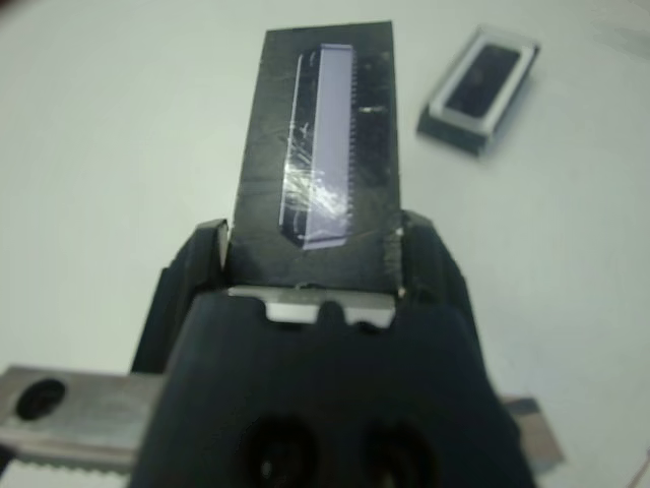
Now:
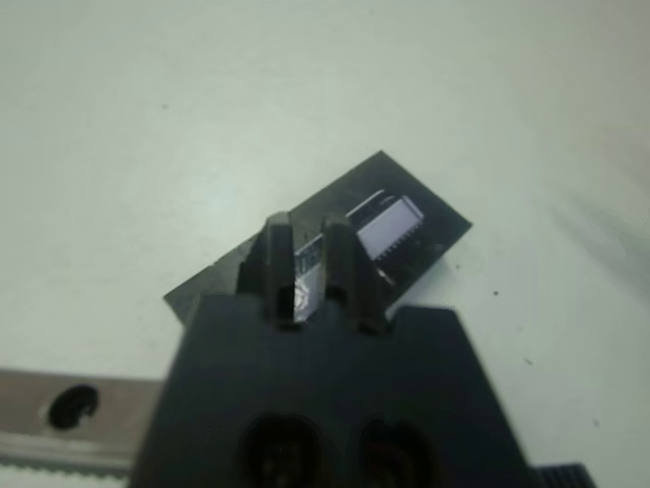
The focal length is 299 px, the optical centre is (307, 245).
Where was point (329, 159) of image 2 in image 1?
[442, 47]
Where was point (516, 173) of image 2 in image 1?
[560, 23]
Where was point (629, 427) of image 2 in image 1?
out of view
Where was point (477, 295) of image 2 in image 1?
[570, 84]
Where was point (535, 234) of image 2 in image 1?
[588, 49]
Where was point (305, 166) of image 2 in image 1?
[430, 55]
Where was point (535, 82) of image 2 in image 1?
out of view
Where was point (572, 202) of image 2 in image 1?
[601, 30]
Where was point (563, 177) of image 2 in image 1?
[590, 18]
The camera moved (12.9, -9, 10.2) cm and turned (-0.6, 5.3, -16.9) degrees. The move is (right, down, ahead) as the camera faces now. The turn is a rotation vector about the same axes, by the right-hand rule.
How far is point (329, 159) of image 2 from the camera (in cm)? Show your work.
Same point in image 1: (442, 47)
Lens distortion: small
Without the rotation = (442, 47) rotated by (0.6, -5.3, 16.9) degrees = (460, 94)
Parallax in x = 460 - 329 = 131 px
Pixels from centre = 460 - 307 = 153 px
Depth = (focal length * move right - pixels from centre * move ahead) / parallax = (299 * 12.9 - 153 * 10.2) / 131 = (3857.1 - 1560.6) / 131 = 2296.5 / 131 = 17.5 cm
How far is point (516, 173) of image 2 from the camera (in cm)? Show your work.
Same point in image 1: (560, 23)
Lens distortion: too large to triangulate
Estimated depth ~ 18.5 cm
